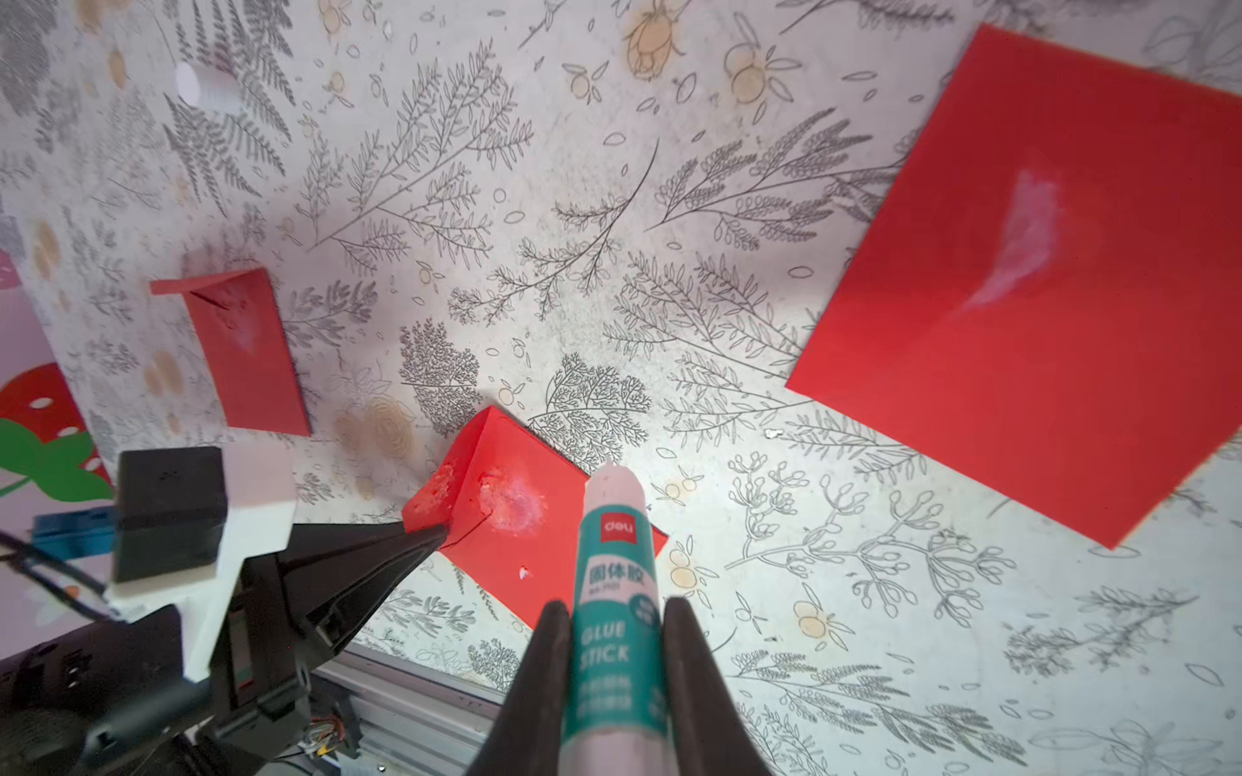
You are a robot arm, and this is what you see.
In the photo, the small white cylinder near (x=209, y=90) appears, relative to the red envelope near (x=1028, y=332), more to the left.
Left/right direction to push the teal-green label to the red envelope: right.
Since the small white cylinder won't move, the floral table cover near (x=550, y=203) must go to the left in the image to meet it.
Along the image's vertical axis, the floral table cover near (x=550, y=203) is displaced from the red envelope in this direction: up.
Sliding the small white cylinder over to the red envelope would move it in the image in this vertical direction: down.
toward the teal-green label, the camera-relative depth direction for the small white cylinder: closer
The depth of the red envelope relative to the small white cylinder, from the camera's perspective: closer.
